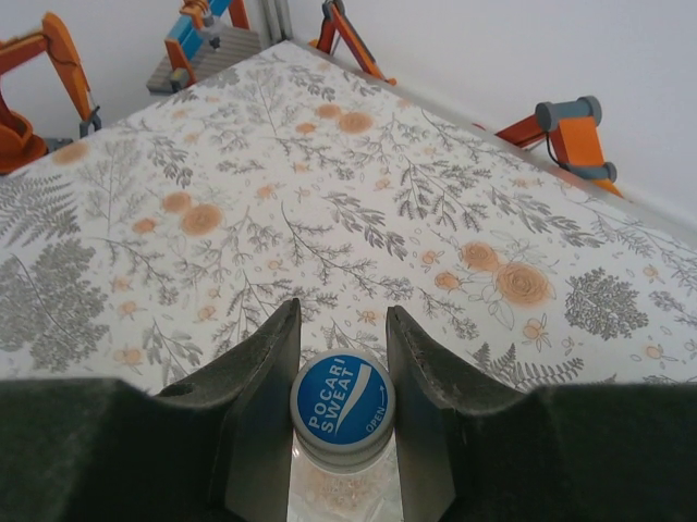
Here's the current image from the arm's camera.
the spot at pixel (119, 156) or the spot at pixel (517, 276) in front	the spot at pixel (517, 276)
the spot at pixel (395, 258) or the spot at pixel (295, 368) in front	the spot at pixel (295, 368)
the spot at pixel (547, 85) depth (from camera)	16 inches
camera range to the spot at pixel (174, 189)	17 inches
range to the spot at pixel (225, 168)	18 inches
